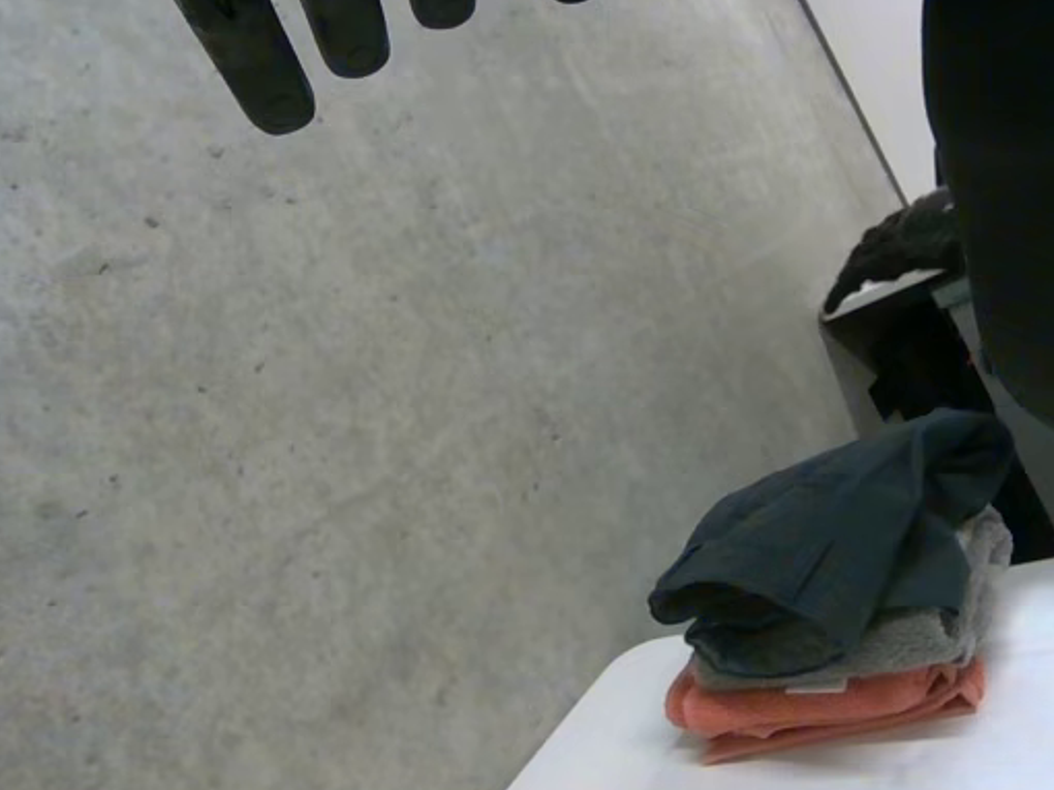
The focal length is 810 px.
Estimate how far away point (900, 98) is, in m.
2.455
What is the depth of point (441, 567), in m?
0.782
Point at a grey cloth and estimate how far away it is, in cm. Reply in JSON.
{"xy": [922, 637], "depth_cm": 49.6}
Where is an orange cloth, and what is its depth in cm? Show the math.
Pixel: (745, 722)
Opposite edges: (668, 715), (974, 708)
Size in the image = √((974 − 668)² + (715 − 708)²) = 306 px
True size ≈ 22.1 cm
Distance from the camera = focal length × true size ÷ size in the image = 810 × 22.1 ÷ 306 = 58.5 cm
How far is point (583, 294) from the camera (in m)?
1.127
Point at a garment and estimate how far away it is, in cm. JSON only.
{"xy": [840, 536], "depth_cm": 52.4}
